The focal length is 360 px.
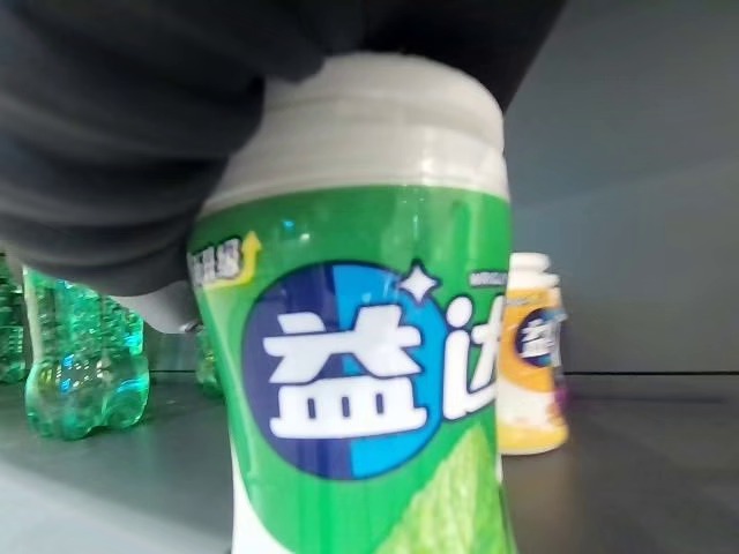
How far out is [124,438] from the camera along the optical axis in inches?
8.84

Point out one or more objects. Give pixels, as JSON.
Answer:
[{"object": "green gum jar", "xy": [370, 381]}, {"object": "yellow jar", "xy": [528, 352]}]

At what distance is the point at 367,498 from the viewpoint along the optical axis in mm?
62

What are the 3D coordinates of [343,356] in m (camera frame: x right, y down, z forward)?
(-0.001, 0.010, 0.059)

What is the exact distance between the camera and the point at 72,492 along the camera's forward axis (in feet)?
0.494

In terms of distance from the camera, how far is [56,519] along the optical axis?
0.131 metres

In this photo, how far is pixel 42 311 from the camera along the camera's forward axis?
22.3cm

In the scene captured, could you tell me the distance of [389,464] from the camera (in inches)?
2.44

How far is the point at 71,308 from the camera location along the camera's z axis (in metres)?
0.229

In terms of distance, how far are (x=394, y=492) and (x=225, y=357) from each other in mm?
38

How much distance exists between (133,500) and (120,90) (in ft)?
0.500

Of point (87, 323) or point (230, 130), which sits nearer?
point (230, 130)

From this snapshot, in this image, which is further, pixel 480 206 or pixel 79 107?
pixel 480 206

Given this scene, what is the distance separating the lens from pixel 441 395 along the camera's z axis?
6.3 centimetres

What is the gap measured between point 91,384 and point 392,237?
0.253m

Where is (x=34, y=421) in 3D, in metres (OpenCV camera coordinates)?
(-0.197, 0.078, 0.225)

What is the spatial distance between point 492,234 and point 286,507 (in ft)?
0.199

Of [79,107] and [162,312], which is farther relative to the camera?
[162,312]
